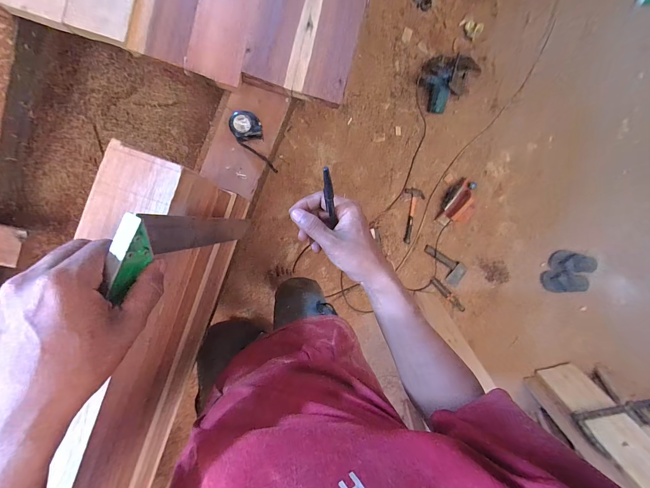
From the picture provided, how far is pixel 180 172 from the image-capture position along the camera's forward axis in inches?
11.26

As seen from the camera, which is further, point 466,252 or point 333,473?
point 466,252

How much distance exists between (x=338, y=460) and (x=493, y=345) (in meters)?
1.655

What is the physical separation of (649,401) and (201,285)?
104.97 inches

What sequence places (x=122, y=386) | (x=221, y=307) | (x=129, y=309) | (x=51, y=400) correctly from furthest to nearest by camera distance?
1. (x=221, y=307)
2. (x=122, y=386)
3. (x=129, y=309)
4. (x=51, y=400)

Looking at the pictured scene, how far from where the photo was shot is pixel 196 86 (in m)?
1.027

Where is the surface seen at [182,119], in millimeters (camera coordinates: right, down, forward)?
(-500, -436, 1002)

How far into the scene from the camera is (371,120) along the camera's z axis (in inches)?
55.92

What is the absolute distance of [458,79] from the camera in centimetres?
141.2

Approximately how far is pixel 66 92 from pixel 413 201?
1.398 meters

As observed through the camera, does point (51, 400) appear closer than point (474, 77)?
Yes

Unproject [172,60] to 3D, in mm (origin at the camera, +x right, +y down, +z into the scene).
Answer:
(-310, -373, 583)

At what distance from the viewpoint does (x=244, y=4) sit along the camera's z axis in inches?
22.99

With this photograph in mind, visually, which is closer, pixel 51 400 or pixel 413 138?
pixel 51 400

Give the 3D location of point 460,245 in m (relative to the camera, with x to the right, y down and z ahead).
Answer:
(0.710, 0.006, 1.496)

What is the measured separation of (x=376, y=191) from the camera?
1427mm

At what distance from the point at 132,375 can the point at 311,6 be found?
2.405 feet

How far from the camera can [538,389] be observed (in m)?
1.486

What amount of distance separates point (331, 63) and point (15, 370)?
0.676 meters

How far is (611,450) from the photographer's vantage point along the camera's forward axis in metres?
1.234

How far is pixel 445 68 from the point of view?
1331mm

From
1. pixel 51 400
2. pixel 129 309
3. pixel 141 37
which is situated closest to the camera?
pixel 51 400

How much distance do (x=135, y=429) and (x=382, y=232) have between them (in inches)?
45.40
